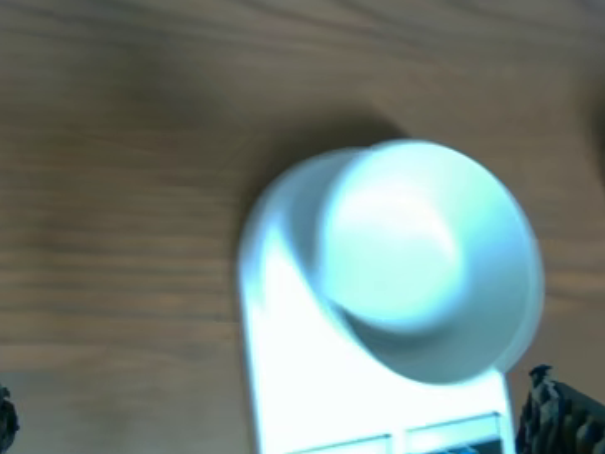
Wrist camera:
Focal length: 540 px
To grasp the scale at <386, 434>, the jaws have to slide right.
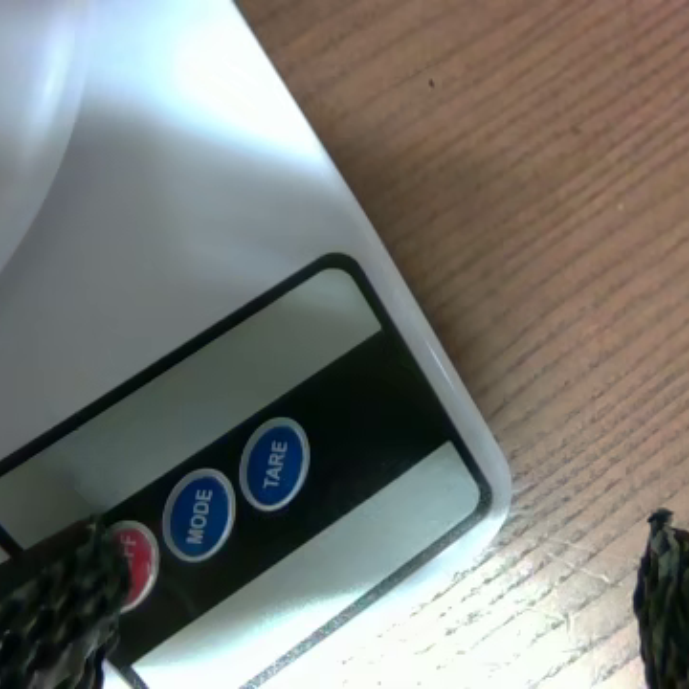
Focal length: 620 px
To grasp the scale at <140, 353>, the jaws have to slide left.
